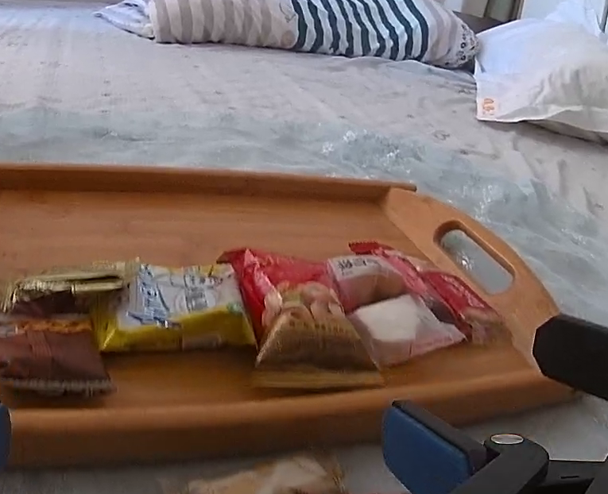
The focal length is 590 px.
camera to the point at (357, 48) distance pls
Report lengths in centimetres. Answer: ~133.9 centimetres
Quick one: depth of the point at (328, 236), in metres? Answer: ~0.428 metres
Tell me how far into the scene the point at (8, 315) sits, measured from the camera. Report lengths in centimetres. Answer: ~25.8 centimetres
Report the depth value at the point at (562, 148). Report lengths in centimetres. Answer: ~96.8 centimetres
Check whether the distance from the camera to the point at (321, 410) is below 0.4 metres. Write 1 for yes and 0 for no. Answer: 1
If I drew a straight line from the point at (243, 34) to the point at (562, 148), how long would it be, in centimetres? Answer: ~67.0 centimetres
